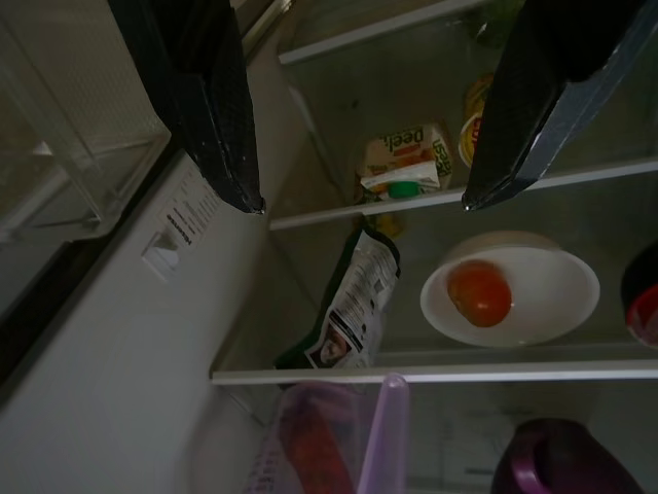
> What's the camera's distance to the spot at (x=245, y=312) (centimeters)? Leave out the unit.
41.0
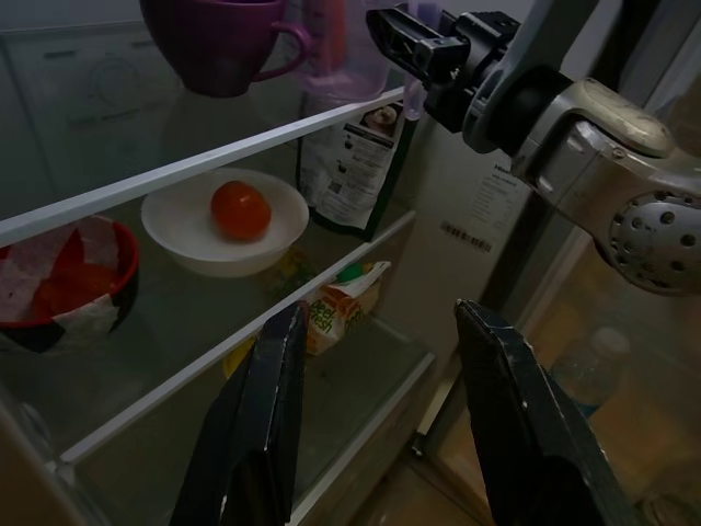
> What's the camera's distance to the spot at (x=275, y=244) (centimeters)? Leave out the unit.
45.8
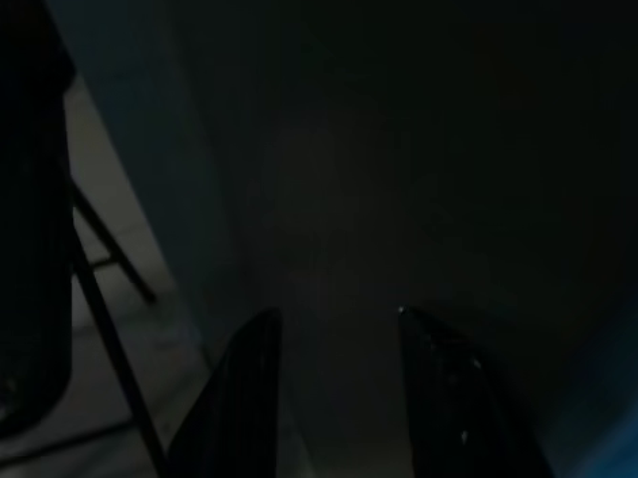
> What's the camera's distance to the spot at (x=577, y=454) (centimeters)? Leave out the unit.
10.4
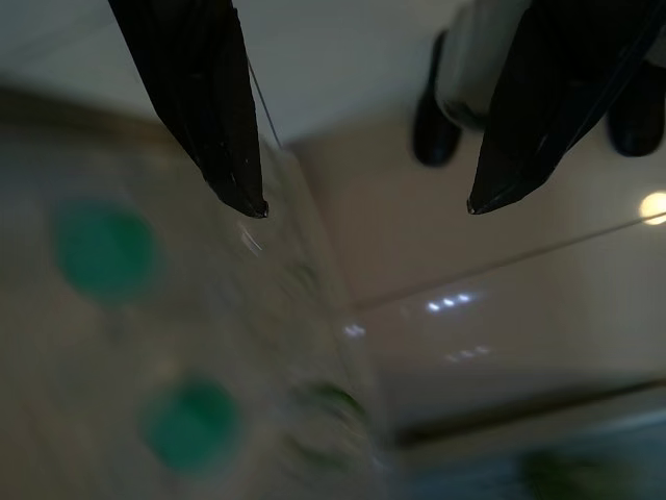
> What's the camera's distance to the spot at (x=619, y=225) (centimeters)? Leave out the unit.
62.7
